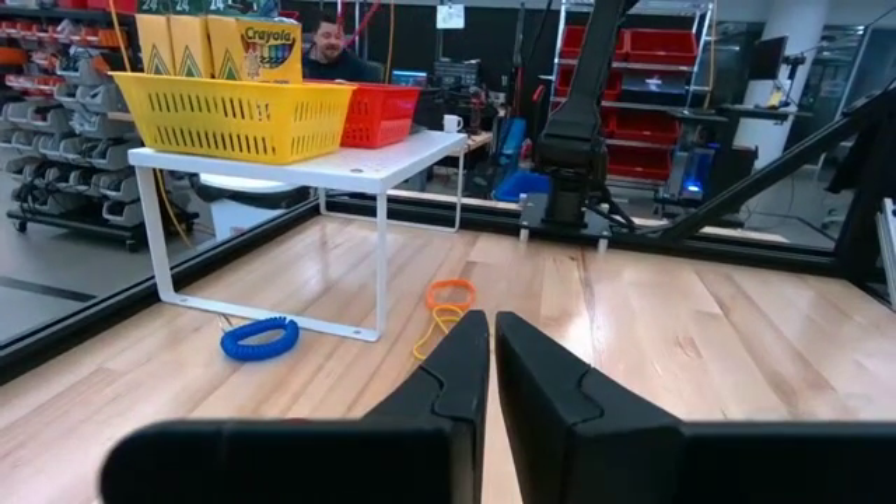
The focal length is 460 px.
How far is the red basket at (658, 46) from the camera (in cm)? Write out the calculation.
Actual size: about 52.0 cm
Edge pixels: (628, 45), (697, 48)
Size in pixels = sqrt((697 - 628)^2 + (48 - 45)^2) = 69 px
Distance from the camera = focal length * actual size / size in pixels = 460 * 52.0 / 69 = 346.7 cm
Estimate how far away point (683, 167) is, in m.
3.496
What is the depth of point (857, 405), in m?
0.334
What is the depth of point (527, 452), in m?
0.079
